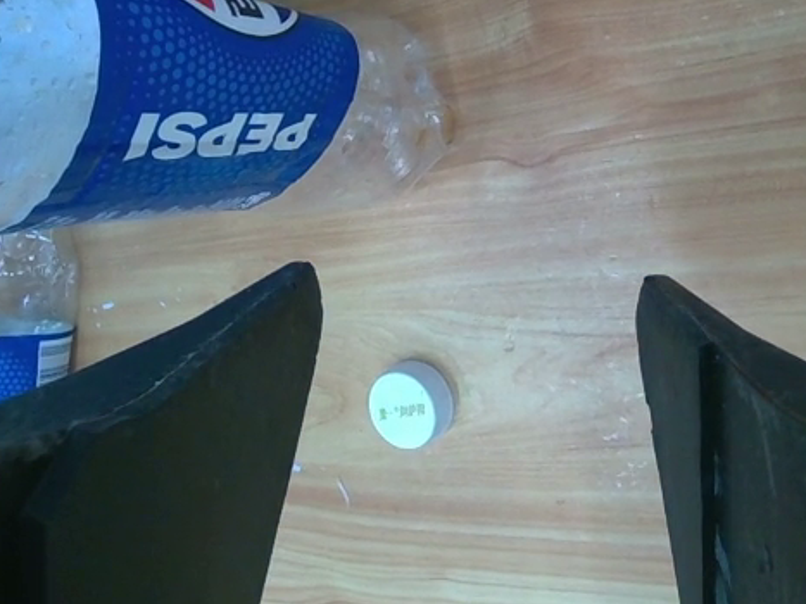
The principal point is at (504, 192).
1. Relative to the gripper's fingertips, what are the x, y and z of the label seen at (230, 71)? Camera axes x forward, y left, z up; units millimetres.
(12, 54, 44)
